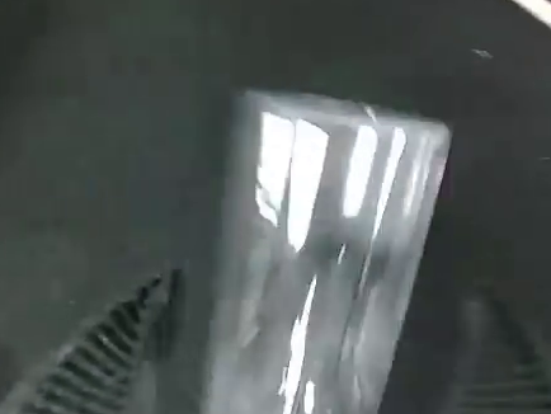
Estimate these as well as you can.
Measured from the camera, the spot at pixel (47, 114) is 192 mm away.
The image puts the spot at pixel (422, 33) at a depth of 185 mm.
In camera coordinates, the spot at pixel (545, 235) has a depth of 185 mm.
Measured from the camera, the spot at pixel (533, 61) is 184 mm away.
